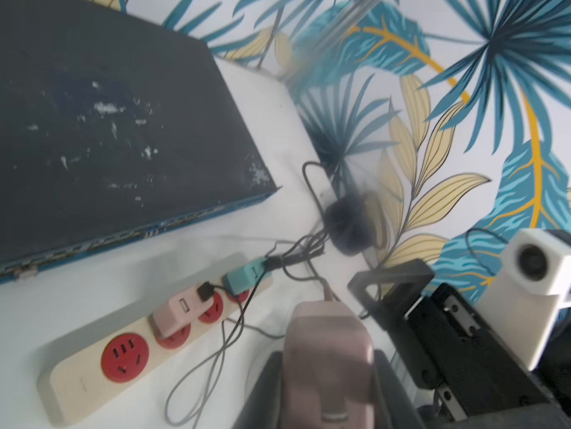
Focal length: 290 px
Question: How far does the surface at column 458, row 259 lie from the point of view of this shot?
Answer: 25.1 inches

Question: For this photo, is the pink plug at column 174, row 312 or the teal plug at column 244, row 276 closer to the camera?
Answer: the pink plug

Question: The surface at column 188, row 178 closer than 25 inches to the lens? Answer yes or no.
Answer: yes

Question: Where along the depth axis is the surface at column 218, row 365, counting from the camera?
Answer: 14.3 inches

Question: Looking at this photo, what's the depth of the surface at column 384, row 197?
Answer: 28.4 inches

